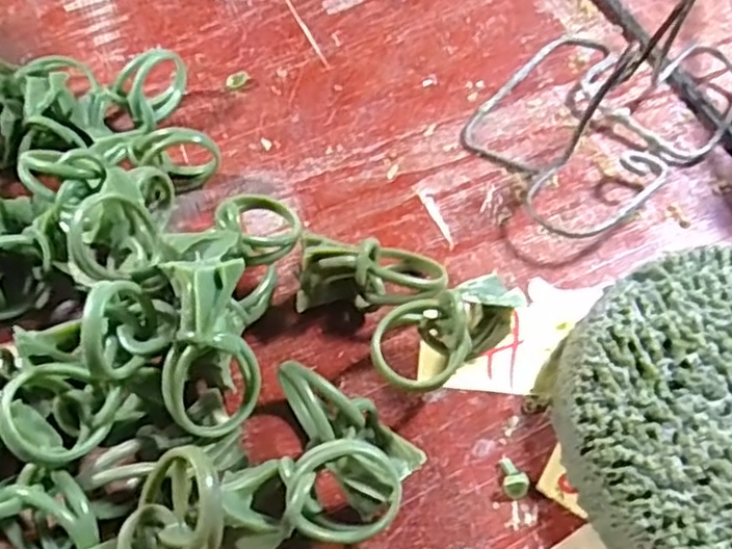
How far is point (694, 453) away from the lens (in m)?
0.171

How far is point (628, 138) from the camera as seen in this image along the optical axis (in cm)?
25.8

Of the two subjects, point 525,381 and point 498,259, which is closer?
point 525,381

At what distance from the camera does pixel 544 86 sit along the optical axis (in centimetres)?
27.5

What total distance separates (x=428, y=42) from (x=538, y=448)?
176 millimetres

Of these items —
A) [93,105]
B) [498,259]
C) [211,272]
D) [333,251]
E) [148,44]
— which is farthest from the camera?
[148,44]

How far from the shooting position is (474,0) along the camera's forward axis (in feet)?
0.997

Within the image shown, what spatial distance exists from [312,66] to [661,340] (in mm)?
176

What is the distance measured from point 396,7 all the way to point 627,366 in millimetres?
192

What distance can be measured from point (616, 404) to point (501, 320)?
1.68 inches

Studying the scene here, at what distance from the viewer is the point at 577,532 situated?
18.5 cm

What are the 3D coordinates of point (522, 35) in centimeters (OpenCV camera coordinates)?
(6.5, -10.0, 29.0)

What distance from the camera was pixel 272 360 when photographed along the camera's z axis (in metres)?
0.214

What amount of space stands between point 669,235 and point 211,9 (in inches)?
8.40

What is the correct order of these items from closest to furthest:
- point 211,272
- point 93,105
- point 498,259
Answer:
point 211,272, point 498,259, point 93,105

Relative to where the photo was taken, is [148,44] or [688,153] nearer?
[688,153]

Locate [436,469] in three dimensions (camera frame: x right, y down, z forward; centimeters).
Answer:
(2.0, 5.5, 19.5)

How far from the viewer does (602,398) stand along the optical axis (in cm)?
18.3

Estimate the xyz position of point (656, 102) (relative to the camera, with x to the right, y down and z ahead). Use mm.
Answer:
(112, -66, 268)

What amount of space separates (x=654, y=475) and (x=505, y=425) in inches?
1.71

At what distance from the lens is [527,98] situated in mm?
272

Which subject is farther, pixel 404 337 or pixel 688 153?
pixel 688 153

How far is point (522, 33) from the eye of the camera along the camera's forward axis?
29.1 centimetres
